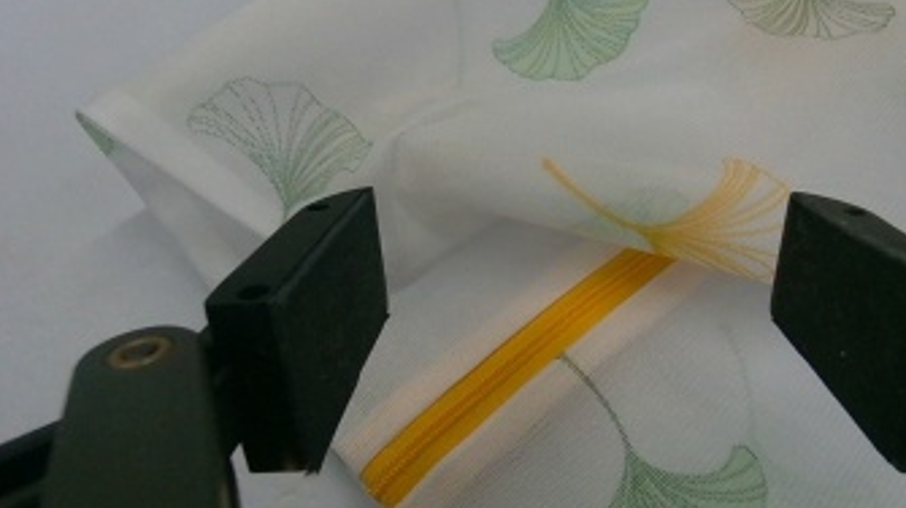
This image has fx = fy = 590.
<question>The yellow zipper — real length?
[A] 293 mm
[B] 164 mm
[C] 51 mm
[D] 92 mm</question>
<answer>[D] 92 mm</answer>
<question>Quick check: width of the yellow zipper, in millimetres?</question>
<answer>11 mm</answer>
<question>Depth to the yellow zipper, please.
[A] 207 mm
[B] 141 mm
[C] 304 mm</question>
<answer>[B] 141 mm</answer>
